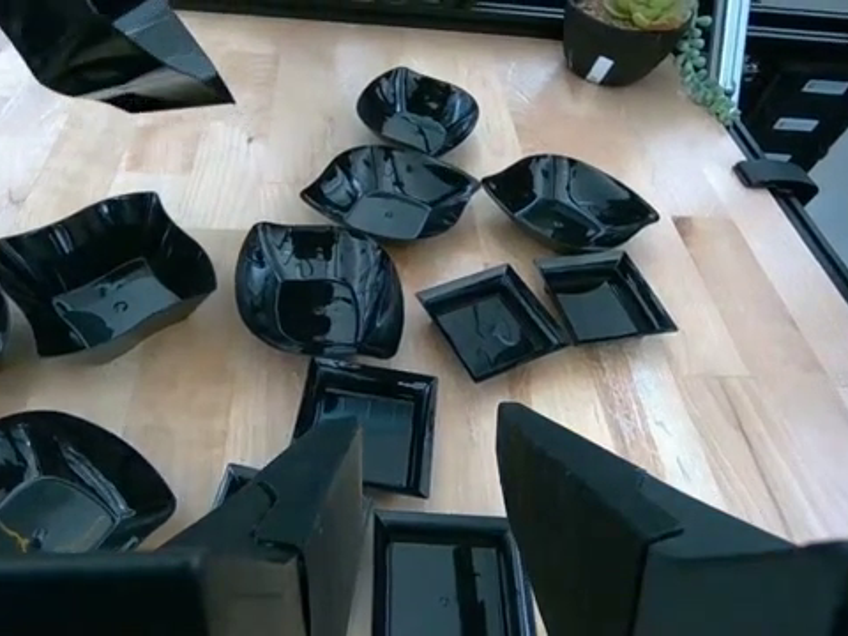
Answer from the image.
To push the square plate at (606, 302) off the nearer of the photo's left and right edges, which side of it do I poke, right or left?
Answer:
Left.
Swinging the camera left or right would put the glossy leaf-like mini plate at (575, 209) farther from the centre of view. Which is it?
Answer:
Left.
